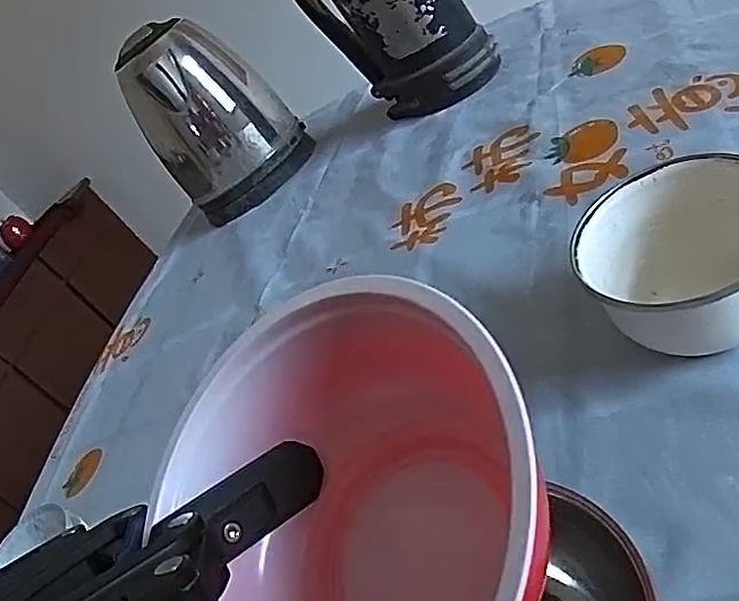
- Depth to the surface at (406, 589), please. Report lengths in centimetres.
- The surface at (406, 589) sits about 16.7 cm away.
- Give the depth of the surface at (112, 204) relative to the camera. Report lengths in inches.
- Roughly 106.3 in.
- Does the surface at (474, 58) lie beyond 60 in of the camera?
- No
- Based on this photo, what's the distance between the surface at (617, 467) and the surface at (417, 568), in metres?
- 0.136 m or so.
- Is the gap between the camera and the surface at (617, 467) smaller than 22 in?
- Yes
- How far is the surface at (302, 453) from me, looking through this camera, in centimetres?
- 18.5 cm or so.
